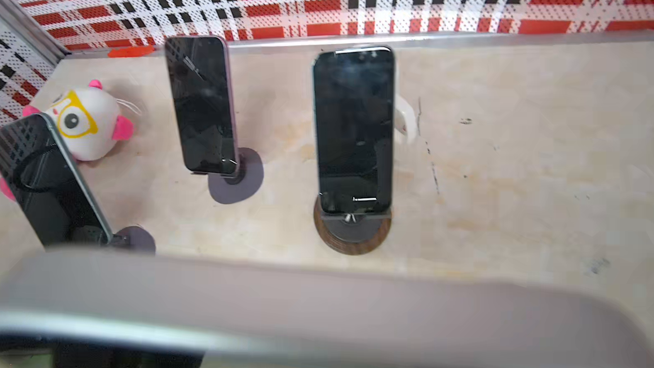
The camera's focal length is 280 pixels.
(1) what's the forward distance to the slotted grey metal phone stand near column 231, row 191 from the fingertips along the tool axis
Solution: 26.6 centimeters
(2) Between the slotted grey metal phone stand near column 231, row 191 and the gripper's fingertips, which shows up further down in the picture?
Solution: The gripper's fingertips
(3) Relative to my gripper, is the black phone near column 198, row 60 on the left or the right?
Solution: Left
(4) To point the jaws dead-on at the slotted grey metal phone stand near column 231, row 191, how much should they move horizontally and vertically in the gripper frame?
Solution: 8.2 centimeters left, 13.0 centimeters down
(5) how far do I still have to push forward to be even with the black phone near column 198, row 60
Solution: 24.2 centimeters
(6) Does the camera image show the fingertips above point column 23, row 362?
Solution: Yes
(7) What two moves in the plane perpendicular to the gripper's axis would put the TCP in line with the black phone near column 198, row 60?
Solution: 9.6 centimeters left, 4.0 centimeters up
